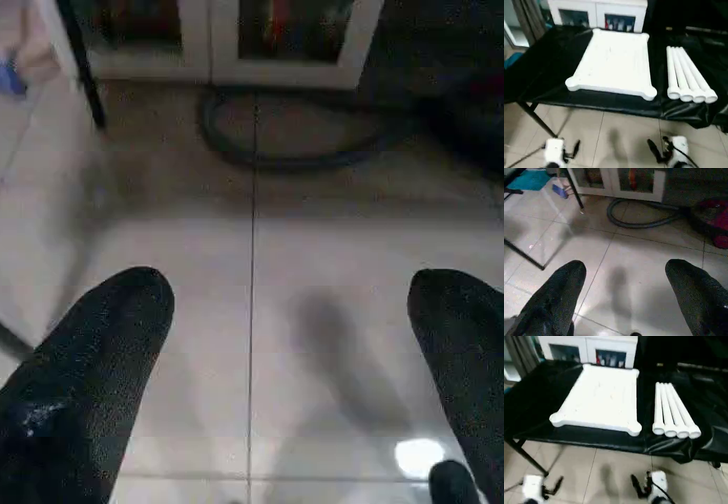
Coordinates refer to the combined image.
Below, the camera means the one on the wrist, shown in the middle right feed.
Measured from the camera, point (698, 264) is 76.3 centimeters away.
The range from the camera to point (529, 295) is 81.3 centimeters.
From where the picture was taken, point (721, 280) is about 69.8 centimeters away.
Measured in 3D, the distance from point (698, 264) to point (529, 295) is 98.1 centimeters.
